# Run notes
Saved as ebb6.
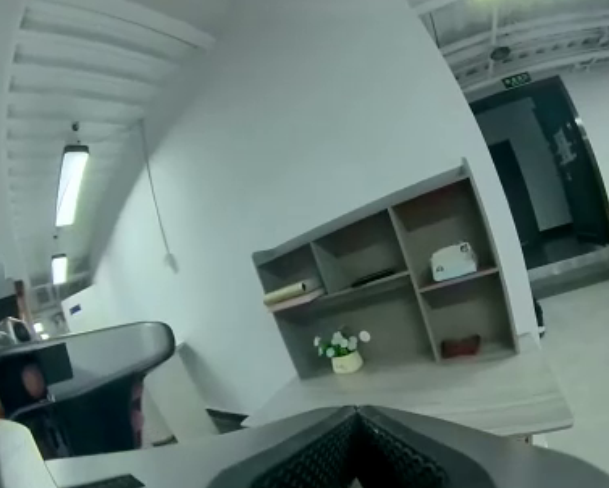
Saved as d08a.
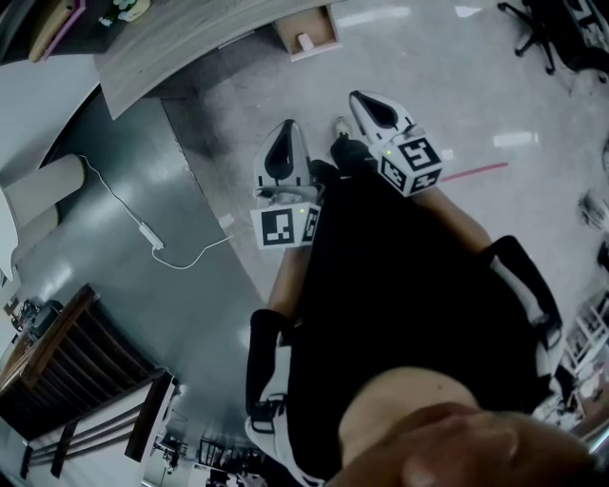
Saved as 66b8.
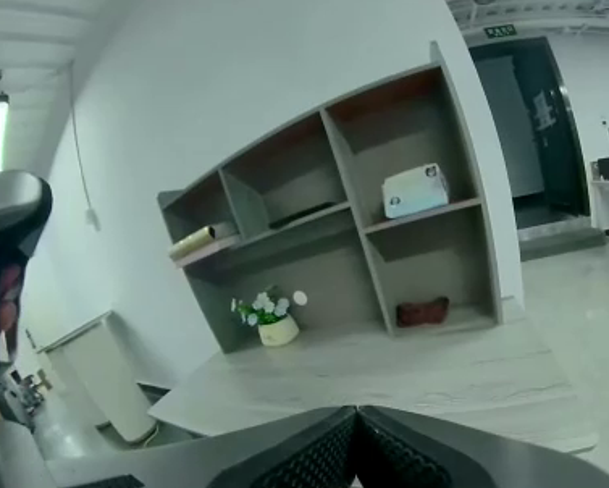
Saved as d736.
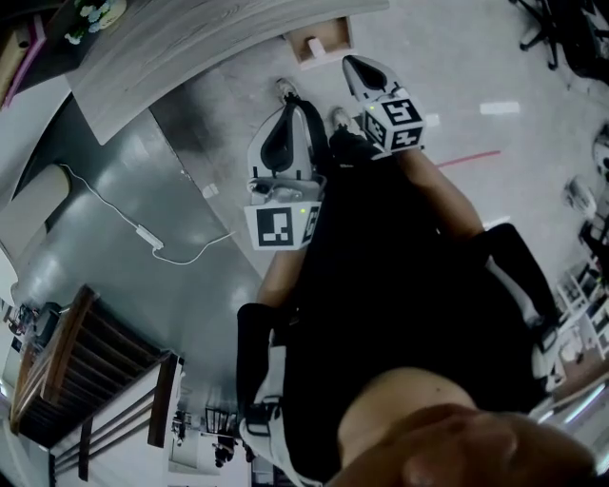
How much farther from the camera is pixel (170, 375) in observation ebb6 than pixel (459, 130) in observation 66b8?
101.4cm

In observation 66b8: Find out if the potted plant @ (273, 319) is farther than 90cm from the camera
no

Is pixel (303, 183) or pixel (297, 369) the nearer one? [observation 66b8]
pixel (297, 369)

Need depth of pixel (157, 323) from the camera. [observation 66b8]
approximately 121.5cm

